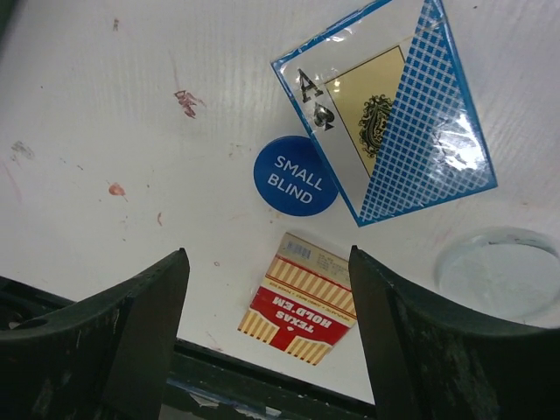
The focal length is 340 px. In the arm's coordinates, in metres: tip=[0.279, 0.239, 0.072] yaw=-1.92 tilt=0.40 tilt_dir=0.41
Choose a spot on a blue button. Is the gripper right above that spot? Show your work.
Blue button: at (292, 179)
Spot straight below the gripper: (298, 193)
Offset right in the picture: about -0.004 m
Offset up in the picture: about 0.009 m
Picture right, in the arm's axes = (cos(yaw), sin(yaw)) = (cos(-1.92), sin(-1.92)) = (-0.342, -0.940)
Picture up, in the arm's axes = (-sin(yaw), cos(yaw)) = (0.940, -0.342)
Move = offset right * picture right + offset up * picture up = -0.004 * (-0.342, -0.940) + 0.009 * (0.940, -0.342) = (0.010, 0.001) m
Target = tip + move = (0.279, 0.239) + (0.010, 0.001) = (0.289, 0.240) m
Length of the move = sqrt(0.010^2 + 0.001^2) = 0.010 m
Lined up (within 0.02 m)? 0.010 < 0.02, so yes
